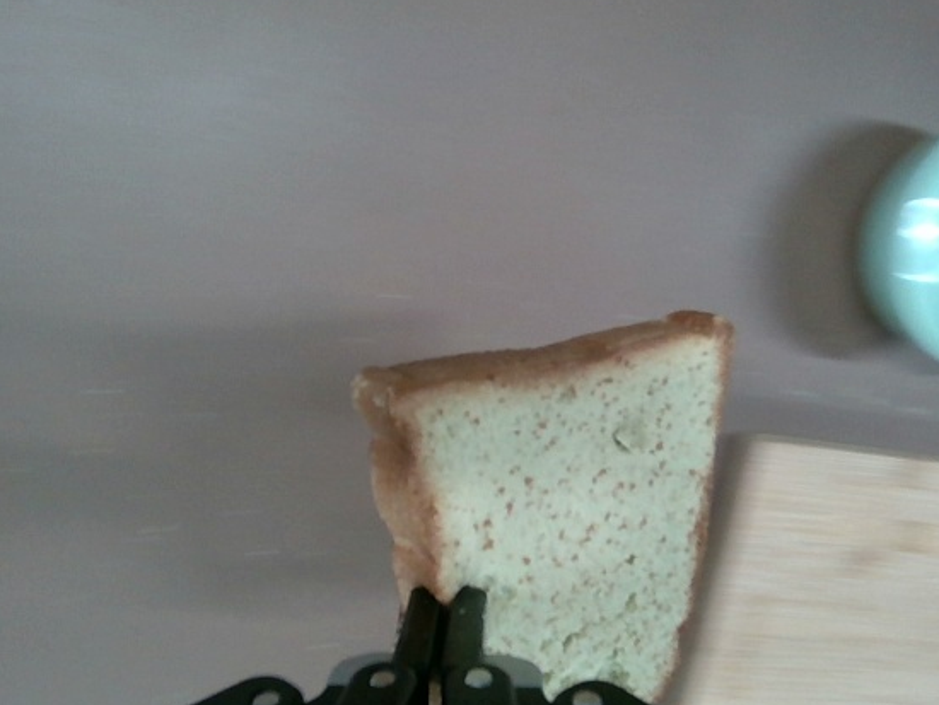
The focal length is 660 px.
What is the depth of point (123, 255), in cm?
29.0
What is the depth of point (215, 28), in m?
0.276
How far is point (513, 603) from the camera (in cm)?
15.6
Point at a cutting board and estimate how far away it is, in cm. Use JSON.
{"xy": [863, 642], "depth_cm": 38.1}
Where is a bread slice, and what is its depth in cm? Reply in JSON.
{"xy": [542, 473], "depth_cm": 15.0}
